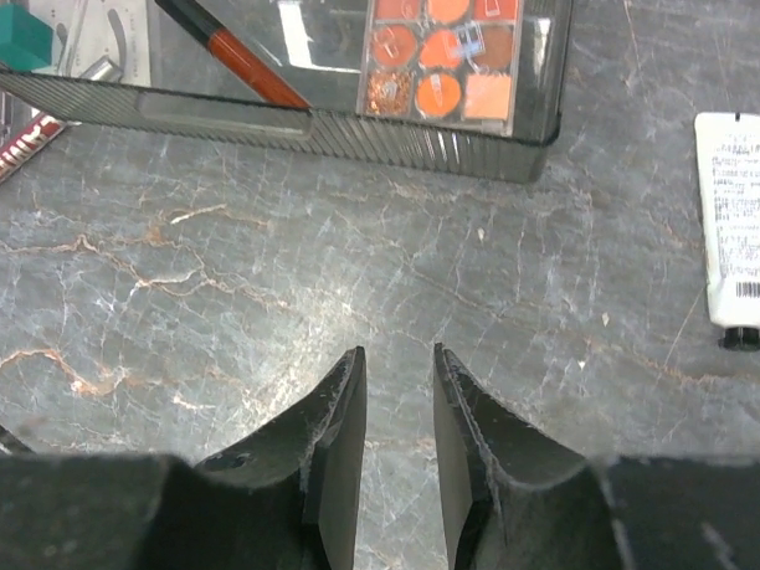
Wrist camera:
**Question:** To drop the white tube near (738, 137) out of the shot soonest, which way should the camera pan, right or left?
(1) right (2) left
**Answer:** 2

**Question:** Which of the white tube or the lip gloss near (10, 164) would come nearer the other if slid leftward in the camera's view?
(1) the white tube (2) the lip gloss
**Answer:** 1

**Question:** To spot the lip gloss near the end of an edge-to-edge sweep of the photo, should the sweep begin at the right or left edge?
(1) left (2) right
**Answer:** 2

